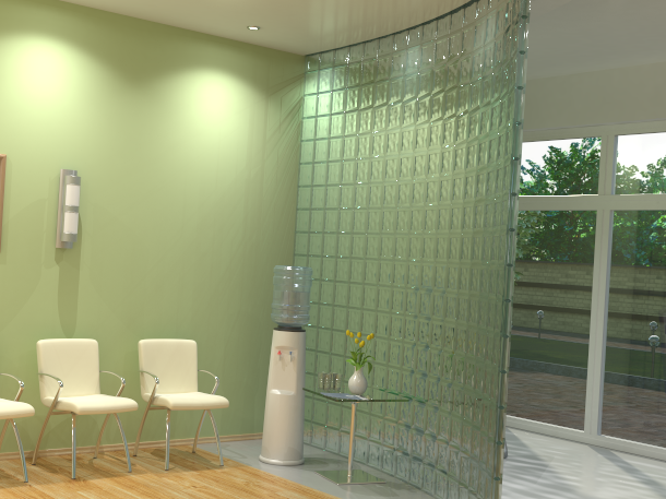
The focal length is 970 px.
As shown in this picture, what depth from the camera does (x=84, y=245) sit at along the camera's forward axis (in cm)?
718

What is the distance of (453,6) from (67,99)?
2.87m

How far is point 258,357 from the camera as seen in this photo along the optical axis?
326 inches

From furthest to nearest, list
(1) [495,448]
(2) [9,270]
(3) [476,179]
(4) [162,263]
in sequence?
(4) [162,263] > (2) [9,270] > (3) [476,179] > (1) [495,448]

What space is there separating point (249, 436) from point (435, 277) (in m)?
2.44

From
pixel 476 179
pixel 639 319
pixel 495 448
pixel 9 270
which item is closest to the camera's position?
pixel 495 448

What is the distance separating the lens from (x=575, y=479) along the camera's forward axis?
7.55 meters

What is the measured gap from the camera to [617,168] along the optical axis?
918 centimetres

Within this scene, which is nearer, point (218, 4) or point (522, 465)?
point (218, 4)

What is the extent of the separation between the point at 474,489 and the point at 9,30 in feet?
14.6

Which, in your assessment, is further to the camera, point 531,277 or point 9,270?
point 531,277

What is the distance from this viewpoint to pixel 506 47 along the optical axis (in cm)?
585

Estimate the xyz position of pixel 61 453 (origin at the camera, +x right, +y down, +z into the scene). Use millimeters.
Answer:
(-2017, 1518, 7095)

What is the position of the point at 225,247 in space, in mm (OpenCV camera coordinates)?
(-896, -18, 8020)

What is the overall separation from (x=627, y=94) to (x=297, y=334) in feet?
12.9

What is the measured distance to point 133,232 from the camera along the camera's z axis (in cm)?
745

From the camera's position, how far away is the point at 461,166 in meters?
6.54

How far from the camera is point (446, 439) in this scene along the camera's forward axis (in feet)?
21.3

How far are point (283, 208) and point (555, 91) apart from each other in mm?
3091

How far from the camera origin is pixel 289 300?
7334 millimetres

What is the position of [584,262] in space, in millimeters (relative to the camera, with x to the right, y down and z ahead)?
(2395, 126, 9386)

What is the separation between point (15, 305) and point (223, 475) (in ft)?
6.31

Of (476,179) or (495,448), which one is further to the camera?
(476,179)
